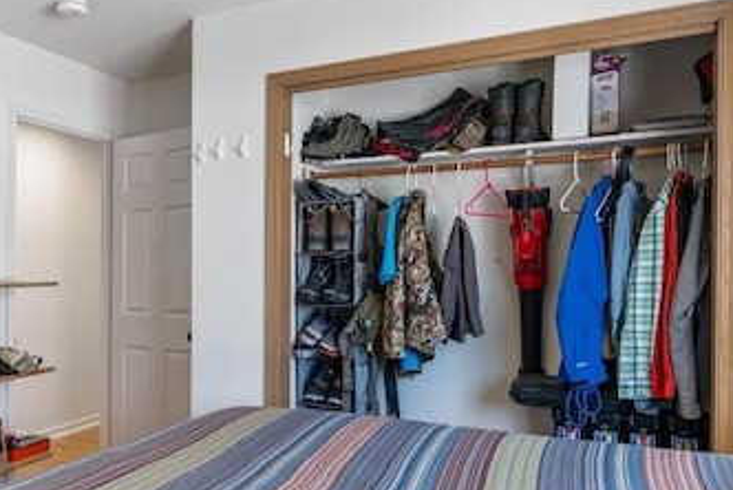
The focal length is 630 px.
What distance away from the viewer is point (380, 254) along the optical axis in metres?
3.04

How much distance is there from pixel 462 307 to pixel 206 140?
142 cm

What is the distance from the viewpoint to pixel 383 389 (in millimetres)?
3002

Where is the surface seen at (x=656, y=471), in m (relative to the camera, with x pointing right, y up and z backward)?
(0.70, -0.57, -1.68)

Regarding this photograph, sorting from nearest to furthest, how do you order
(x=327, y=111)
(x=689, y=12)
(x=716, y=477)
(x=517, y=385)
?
(x=716, y=477), (x=689, y=12), (x=517, y=385), (x=327, y=111)

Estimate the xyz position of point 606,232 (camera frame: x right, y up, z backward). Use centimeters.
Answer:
(91, 4, -268)

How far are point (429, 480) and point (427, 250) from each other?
149 centimetres

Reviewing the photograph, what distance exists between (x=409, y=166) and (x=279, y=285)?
0.89m

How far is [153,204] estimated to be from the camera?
363 cm

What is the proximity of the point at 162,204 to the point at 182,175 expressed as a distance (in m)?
0.22

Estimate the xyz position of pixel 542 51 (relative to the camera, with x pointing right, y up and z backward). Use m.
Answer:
(0.62, 0.70, -2.51)

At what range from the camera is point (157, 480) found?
1388 mm

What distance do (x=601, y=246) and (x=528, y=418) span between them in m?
0.89

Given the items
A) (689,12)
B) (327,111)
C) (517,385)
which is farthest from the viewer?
(327,111)

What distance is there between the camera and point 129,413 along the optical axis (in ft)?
11.9

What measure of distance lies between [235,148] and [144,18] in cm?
79

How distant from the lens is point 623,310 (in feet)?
8.40

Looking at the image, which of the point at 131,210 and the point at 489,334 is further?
the point at 131,210

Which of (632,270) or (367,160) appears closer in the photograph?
(632,270)

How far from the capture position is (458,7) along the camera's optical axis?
2612 mm

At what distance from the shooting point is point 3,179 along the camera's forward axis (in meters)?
2.97

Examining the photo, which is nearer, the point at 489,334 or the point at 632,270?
the point at 632,270

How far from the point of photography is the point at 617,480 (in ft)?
5.25
